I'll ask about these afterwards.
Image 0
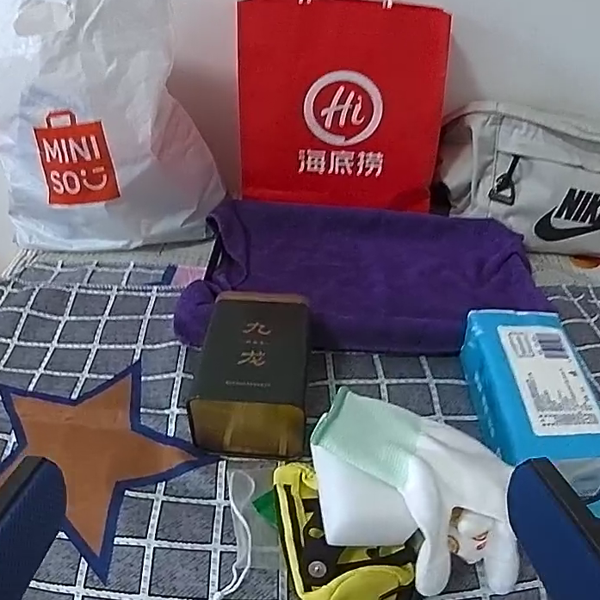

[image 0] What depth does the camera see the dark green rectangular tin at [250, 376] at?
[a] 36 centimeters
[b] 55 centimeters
a
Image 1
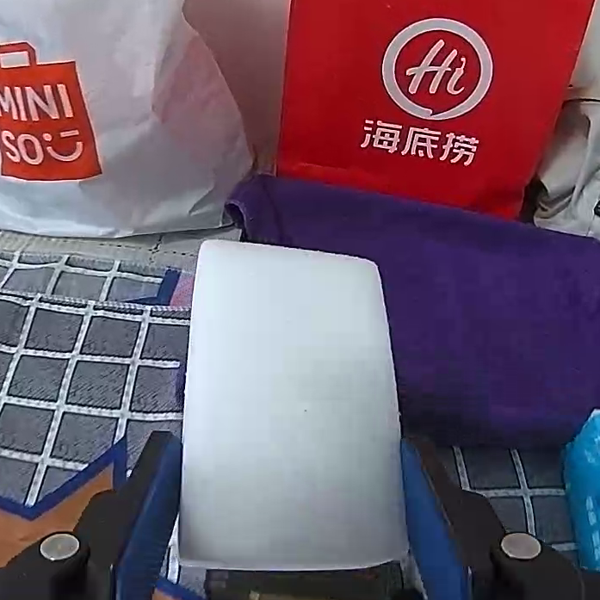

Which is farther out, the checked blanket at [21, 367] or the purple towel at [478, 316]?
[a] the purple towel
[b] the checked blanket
a
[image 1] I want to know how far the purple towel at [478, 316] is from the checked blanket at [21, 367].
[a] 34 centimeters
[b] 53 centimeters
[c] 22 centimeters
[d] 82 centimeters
a
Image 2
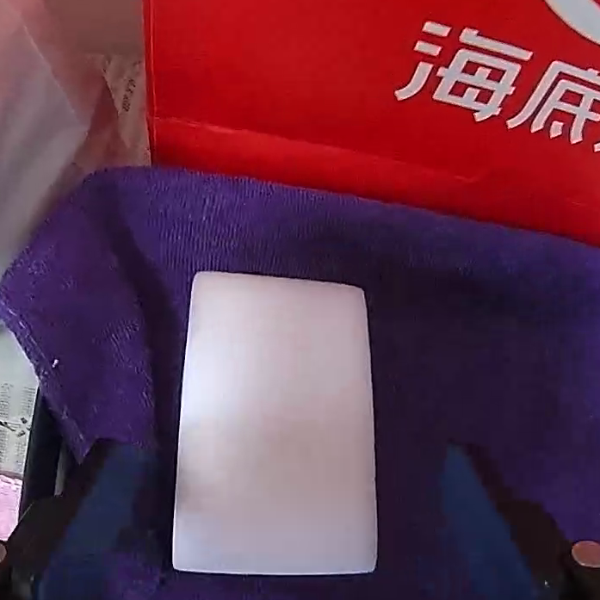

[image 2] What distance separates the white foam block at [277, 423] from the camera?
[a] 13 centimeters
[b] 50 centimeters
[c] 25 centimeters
a
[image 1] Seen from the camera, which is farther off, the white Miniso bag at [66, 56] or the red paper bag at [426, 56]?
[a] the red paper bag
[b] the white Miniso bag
a
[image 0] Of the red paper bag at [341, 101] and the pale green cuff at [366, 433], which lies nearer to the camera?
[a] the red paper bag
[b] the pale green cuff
b
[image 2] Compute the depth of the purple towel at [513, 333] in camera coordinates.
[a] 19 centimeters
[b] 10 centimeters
a
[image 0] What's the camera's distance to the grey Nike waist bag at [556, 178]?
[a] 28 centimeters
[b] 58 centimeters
b
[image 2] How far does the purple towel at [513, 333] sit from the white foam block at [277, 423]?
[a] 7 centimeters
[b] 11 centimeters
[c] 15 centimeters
b
